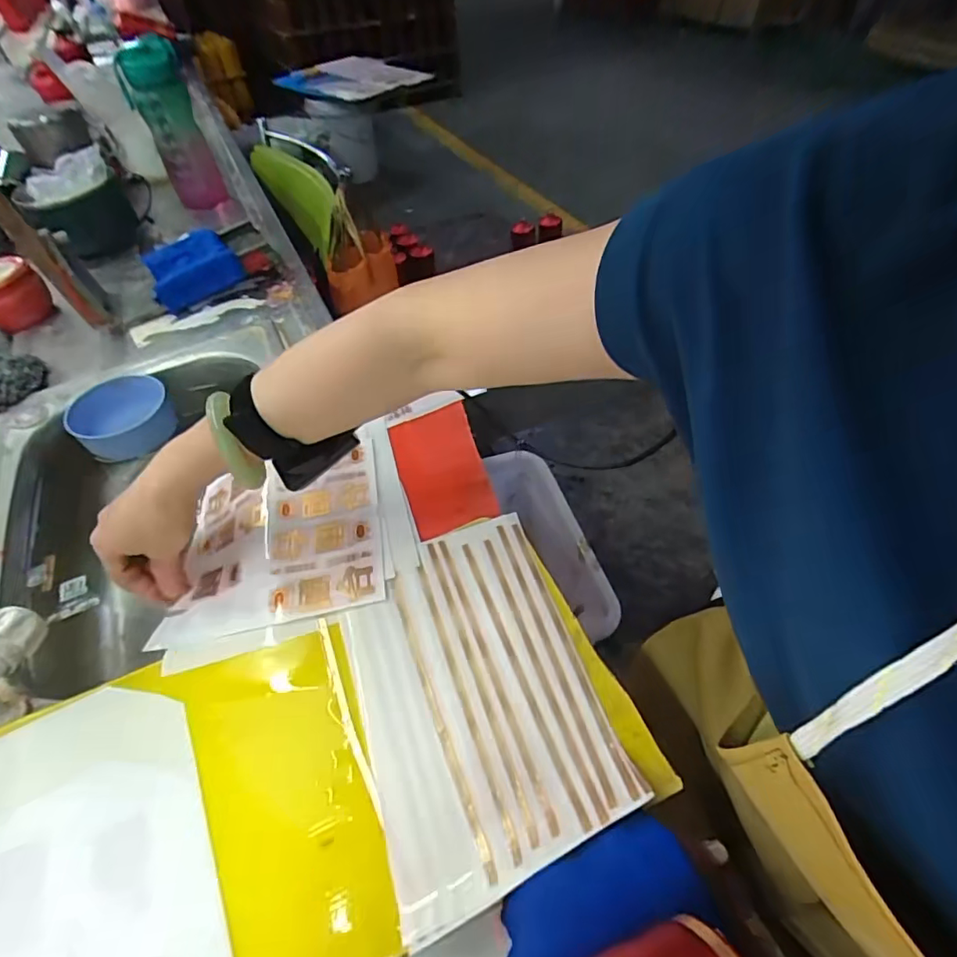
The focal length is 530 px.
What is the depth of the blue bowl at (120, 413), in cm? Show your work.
Opposite edges: (62, 419), (178, 419)
Real size ≈ 14.1 cm
Size in pixels = 178 − 62 = 116 px
Depth = focal length × real size / size in pixels = 530 × 14.1 / 116 = 64.4 cm
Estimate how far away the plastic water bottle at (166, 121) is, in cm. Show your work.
Opposite edges: (137, 38), (205, 210)
Real size ≈ 32.5 cm
Size in pixels = √((205 − 137)² + (210 − 38)²) = 185 px
Depth = focal length × real size / size in pixels = 530 × 32.5 / 185 = 93.1 cm
